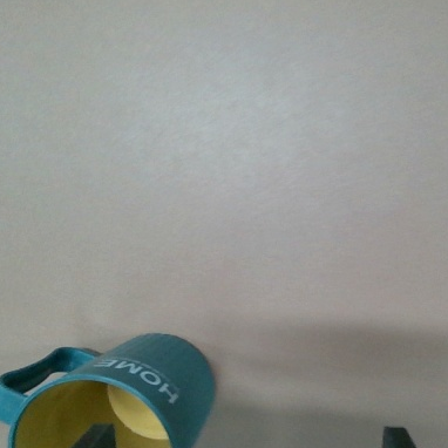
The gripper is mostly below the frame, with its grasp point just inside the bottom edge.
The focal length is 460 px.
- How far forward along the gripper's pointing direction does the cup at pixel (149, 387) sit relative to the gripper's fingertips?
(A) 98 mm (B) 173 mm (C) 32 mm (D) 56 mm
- D
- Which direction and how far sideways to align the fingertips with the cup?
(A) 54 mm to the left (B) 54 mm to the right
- A
